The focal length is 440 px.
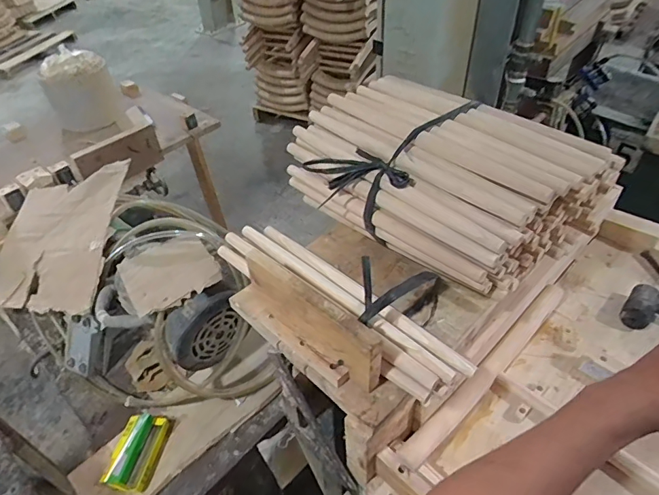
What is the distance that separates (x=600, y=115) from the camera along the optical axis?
5.116 feet

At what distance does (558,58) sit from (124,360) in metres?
2.061

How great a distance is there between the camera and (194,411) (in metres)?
0.859

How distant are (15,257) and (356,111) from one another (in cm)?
84.9

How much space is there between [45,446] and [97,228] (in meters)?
1.120

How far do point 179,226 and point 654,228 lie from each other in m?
0.969

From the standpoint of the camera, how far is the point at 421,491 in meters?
0.577

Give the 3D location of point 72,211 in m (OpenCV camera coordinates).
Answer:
(-0.576, -0.081, 0.990)

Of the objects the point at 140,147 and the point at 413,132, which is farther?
the point at 140,147

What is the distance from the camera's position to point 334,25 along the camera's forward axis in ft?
8.392

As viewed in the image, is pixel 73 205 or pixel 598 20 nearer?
pixel 73 205

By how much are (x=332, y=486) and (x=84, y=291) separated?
0.617 m

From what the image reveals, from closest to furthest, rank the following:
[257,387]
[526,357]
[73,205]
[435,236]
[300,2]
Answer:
[435,236]
[526,357]
[257,387]
[73,205]
[300,2]

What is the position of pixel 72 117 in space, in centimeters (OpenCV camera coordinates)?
(-89.7, -45.4, 154.0)

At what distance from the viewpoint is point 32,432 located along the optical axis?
1.601 metres

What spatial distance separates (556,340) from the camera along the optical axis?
0.790 m

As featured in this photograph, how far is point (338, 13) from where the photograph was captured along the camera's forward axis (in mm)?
2462

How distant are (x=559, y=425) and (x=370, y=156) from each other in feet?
1.543

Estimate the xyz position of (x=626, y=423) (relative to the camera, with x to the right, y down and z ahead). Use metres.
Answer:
(0.219, 0.129, 0.325)

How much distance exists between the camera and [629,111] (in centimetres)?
160.5

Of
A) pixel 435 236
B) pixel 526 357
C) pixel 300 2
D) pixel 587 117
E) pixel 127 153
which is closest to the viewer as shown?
pixel 435 236

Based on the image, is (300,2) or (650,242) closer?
(650,242)

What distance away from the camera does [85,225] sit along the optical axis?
956mm
